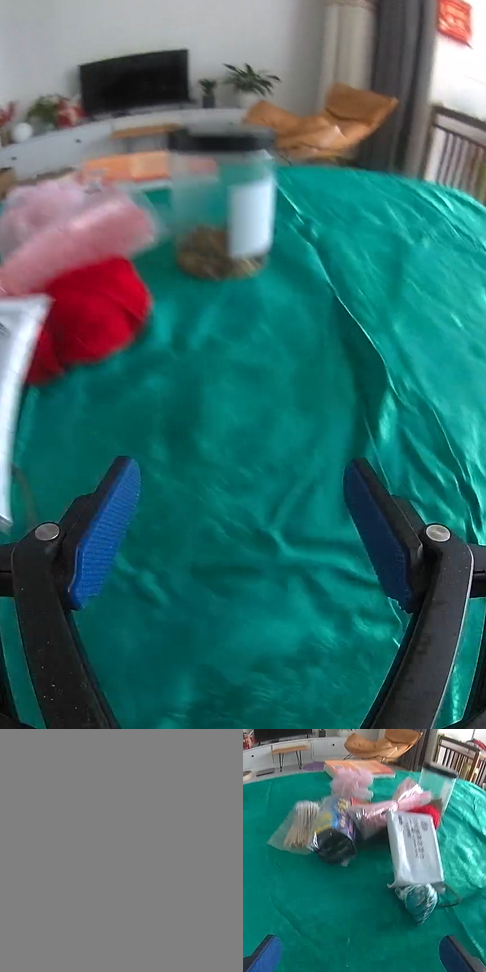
Prompt: Relative to the camera, is the small teal-white bag located at x=419, y=902 farther off than the grey mailer bag located at x=413, y=850?
Response: No

Prompt: Relative to the camera, is the green tablecloth located at x=345, y=932 nearer than the dark bagged roll located at x=334, y=846?
Response: Yes

Prompt: How far would I have to move to get from the dark bagged roll located at x=334, y=846 to point x=260, y=826 in a straight line in meters? Round it.
Response: Estimated: 0.18 m.

Prompt: Checking: how far is point x=382, y=748 from my camera right now in meters? Round it.
Response: Close to 1.77 m.

